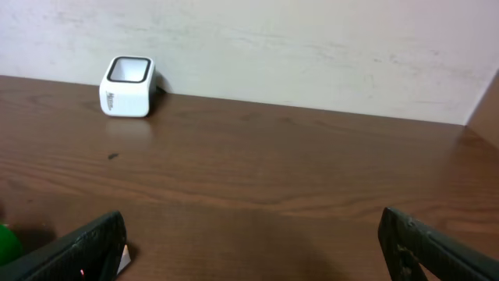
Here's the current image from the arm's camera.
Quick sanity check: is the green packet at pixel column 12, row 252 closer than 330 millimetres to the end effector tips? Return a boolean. true
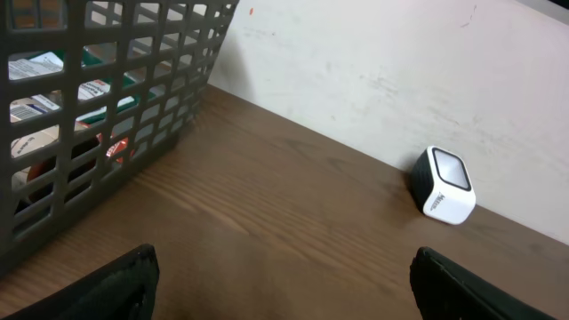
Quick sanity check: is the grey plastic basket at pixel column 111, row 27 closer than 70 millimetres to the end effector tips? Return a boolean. false
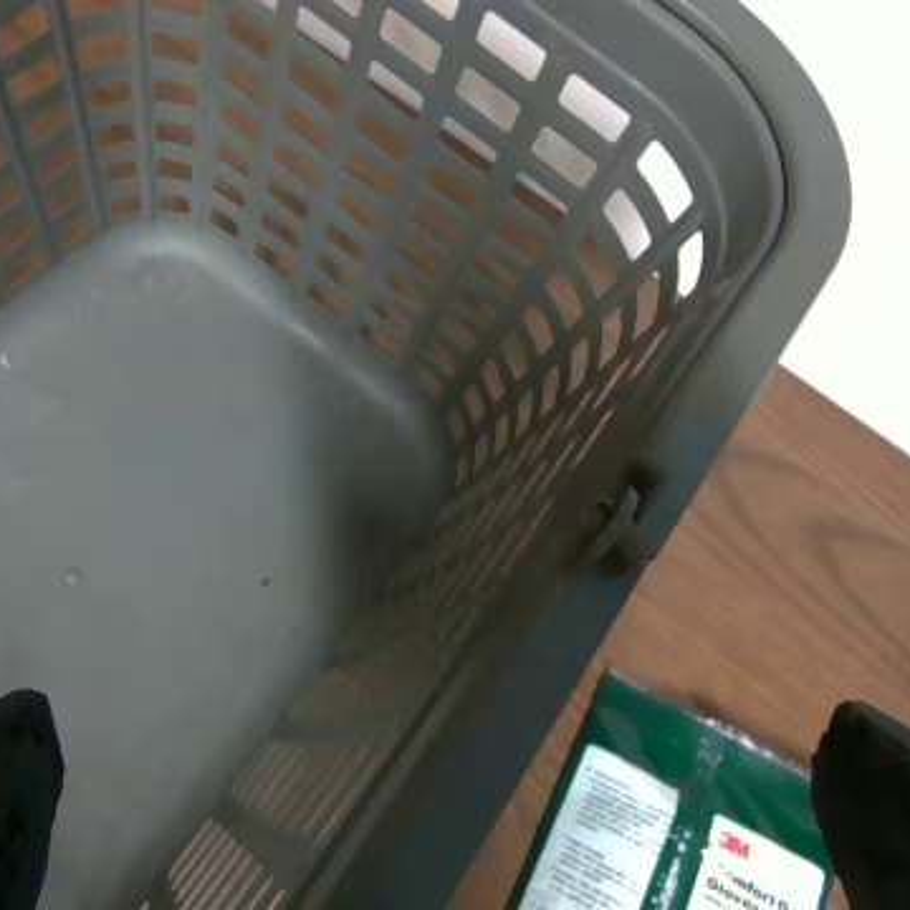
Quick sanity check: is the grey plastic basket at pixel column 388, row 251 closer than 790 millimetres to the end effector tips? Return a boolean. true
